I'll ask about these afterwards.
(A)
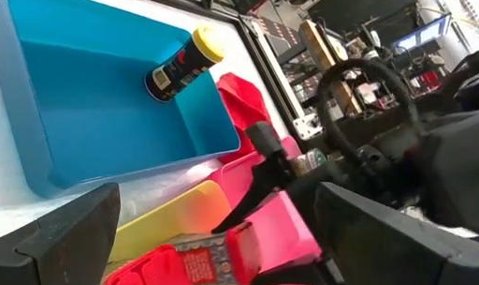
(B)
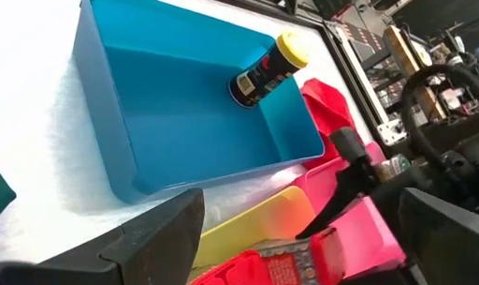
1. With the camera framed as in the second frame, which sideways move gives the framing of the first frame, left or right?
right
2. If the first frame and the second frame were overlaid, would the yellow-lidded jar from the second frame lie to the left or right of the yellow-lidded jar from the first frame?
right
